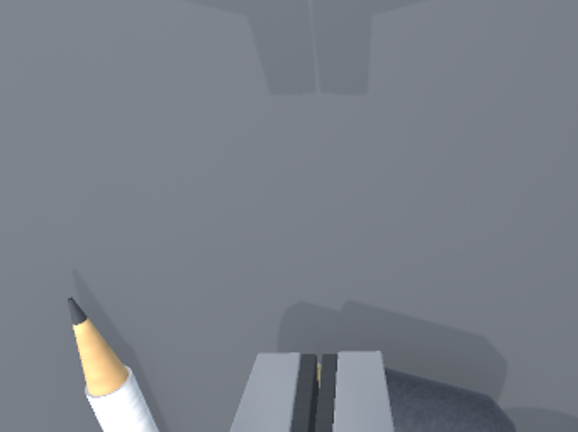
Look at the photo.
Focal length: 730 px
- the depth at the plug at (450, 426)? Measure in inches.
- Around 6.4 in.
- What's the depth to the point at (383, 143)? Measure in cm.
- About 15.2 cm.
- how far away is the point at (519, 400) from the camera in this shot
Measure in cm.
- Roughly 18.0 cm from the viewpoint.
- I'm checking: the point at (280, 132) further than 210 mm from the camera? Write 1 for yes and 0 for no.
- 0
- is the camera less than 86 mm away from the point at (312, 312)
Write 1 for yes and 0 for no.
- 0
